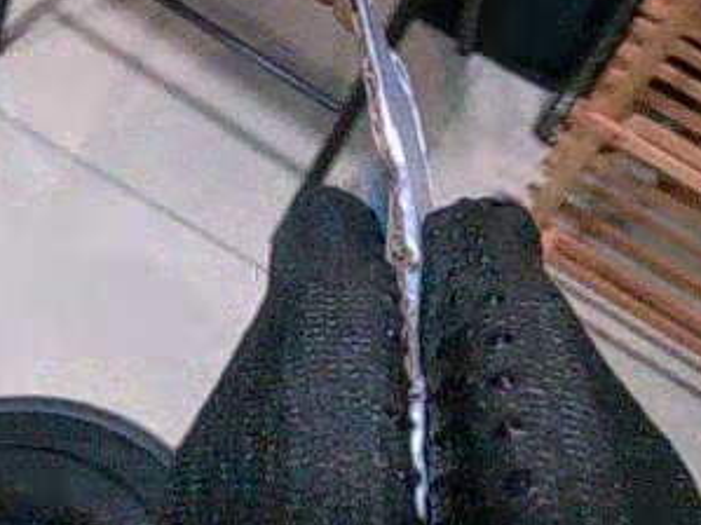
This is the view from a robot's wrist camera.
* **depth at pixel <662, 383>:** 984 mm
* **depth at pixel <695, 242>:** 1042 mm
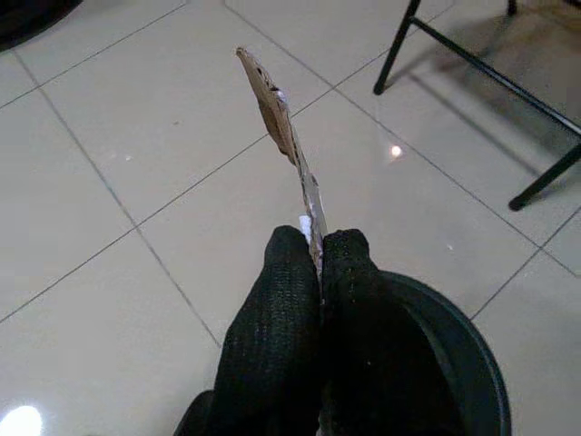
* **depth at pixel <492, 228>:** 667 mm
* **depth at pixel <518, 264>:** 635 mm
